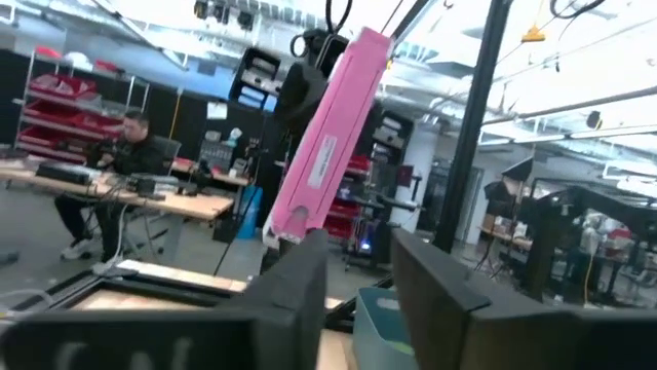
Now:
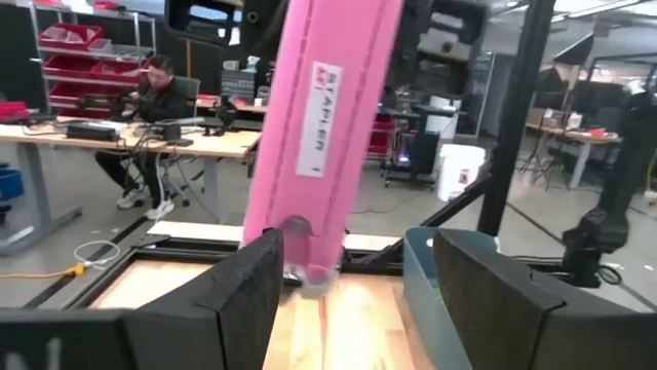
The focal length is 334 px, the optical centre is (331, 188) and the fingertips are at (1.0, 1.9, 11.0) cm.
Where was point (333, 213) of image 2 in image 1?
[320, 209]
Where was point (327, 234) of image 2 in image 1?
[316, 219]
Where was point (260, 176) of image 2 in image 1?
[287, 184]
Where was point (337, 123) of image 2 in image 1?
[330, 164]
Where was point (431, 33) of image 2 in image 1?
[382, 128]
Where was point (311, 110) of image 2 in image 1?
[320, 155]
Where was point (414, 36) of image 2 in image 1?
[371, 128]
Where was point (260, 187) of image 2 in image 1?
[286, 191]
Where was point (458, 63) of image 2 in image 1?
[395, 149]
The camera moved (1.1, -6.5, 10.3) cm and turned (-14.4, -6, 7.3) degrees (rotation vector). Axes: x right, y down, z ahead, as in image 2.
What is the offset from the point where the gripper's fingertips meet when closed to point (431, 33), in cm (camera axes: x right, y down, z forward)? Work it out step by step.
In image 1: (382, 128)
Lens distortion: small
Without the rotation = (382, 128) rotated by (14.4, 6, -7.3) degrees = (410, 24)
Shift in x = 410 - 431 = -21 px
Pixels from centre = 410 - 331 = 79 px
Depth = (focal length * move right - pixels from centre * move ahead) / shift = (334 * 1.1 - 79 * 10.3) / (-21) = (367.4 - 813.7) / (-21) = -446.3 / (-21) = 21.3 cm
Right of the camera: about 6.5 cm
Down from the camera: about -10.0 cm
From the fingertips = (right, down, depth) - fingertips = (6.5, -10.0, 21.3) - (1.0, 1.9, 11.0) = (5.5, -11.9, 10.3) cm
Would the fingertips close on that exact spot? no
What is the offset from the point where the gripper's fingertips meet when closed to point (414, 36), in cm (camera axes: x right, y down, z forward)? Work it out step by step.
In image 1: (371, 128)
Lens distortion: small
Without the rotation = (371, 128) rotated by (14.4, 6, -7.3) degrees = (398, 26)
Shift in x = 398 - 414 = -16 px
Pixels from centre = 398 - 331 = 67 px
Depth = (focal length * move right - pixels from centre * move ahead) / shift = (334 * 1.1 - 67 * 10.3) / (-16) = (367.4 - 690.1) / (-16) = -322.7 / (-16) = 20.2 cm
Right of the camera = (x - centre x) * depth / focal length = (414 - 331) * 20.2 / 334 = 5.0 cm
Down from the camera = (y - centre y) * depth / focal length = (36 - 188) * 20.2 / 334 = -9.2 cm
From the fingertips = (right, down, depth) - fingertips = (5.0, -9.2, 20.2) - (1.0, 1.9, 11.0) = (4.0, -11.1, 9.2) cm
Would the fingertips close on that exact spot? no
